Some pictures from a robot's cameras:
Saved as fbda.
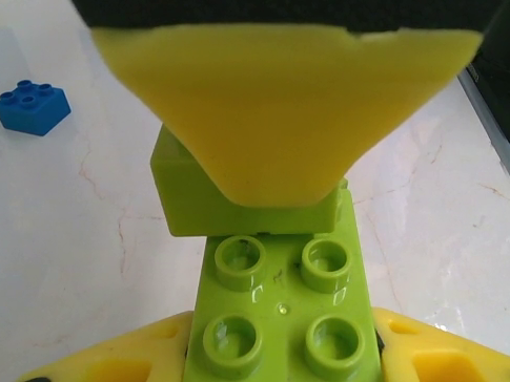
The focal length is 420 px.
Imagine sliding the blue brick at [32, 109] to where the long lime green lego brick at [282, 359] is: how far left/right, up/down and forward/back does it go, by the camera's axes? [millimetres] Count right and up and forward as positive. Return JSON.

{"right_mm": 159, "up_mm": -73, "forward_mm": -201}

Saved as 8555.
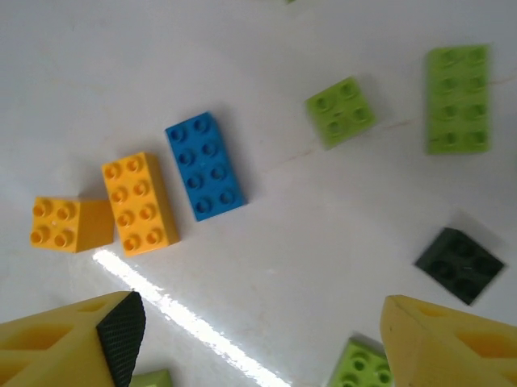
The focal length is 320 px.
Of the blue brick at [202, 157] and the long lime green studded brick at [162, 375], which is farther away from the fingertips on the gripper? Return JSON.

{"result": "long lime green studded brick"}

